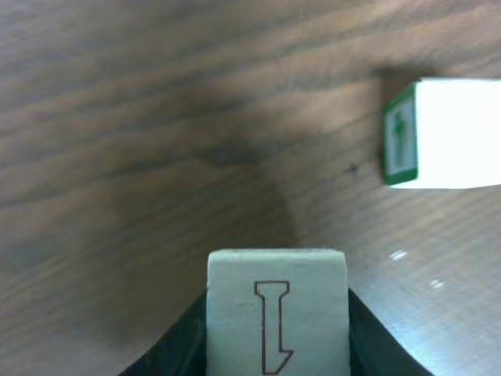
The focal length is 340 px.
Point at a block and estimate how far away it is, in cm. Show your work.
Pixel: (277, 296)
Edge pixels: (207, 312), (348, 312)
Size in pixels = 348 − 207 = 141 px
Actual size ≈ 3.2 cm
Depth = focal length × actual size / size in pixels = 340 × 3.2 / 141 = 7.7 cm
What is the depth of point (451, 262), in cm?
12.6
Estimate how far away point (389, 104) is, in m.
0.122
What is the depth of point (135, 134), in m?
0.124
